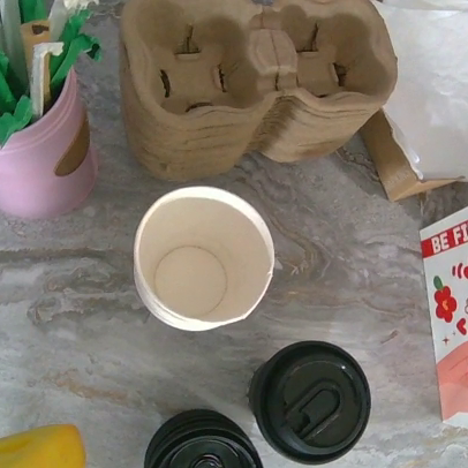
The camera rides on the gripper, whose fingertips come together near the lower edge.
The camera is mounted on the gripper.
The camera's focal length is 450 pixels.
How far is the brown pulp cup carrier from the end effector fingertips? About 33.0 cm.
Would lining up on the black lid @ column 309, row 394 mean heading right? Yes.
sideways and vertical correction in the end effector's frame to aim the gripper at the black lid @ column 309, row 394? Right 2.1 cm, down 14.2 cm.
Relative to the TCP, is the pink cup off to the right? No.
